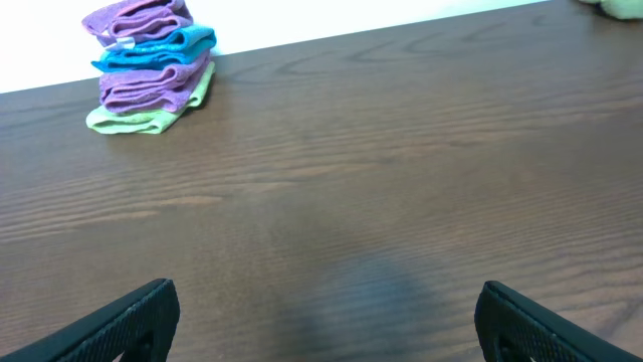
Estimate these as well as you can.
For a grab at the centre of this view, which way would the grab be too far relative to the purple towel at column 137, row 89, left or right?
=> right
Would the cloth at column 117, row 60 be on the right or left hand side of a person looking over the camera's shoulder?
=> left
